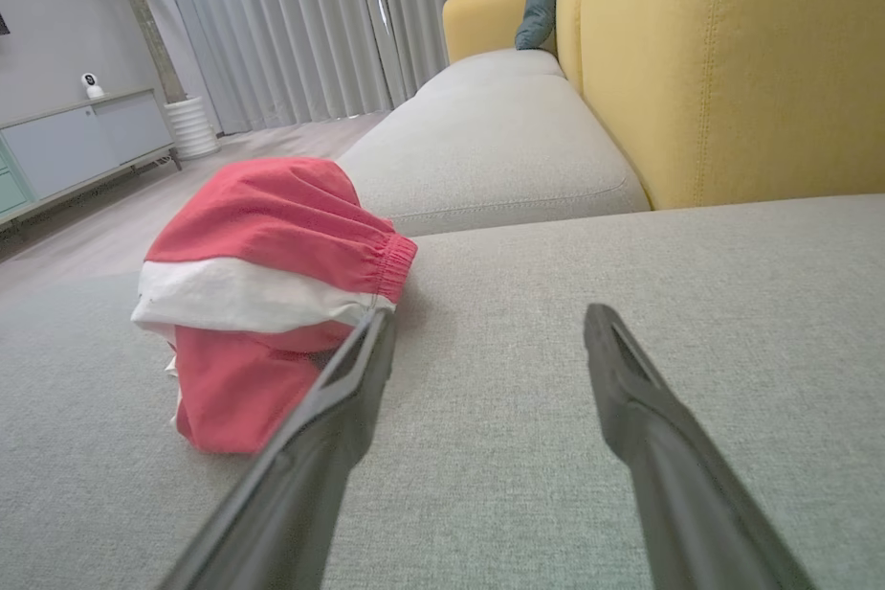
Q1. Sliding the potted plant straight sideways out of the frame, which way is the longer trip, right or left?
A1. right

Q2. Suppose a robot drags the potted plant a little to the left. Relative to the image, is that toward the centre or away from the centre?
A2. away from the centre

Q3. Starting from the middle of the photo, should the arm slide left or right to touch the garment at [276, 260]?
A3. left

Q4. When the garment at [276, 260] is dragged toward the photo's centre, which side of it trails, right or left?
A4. left

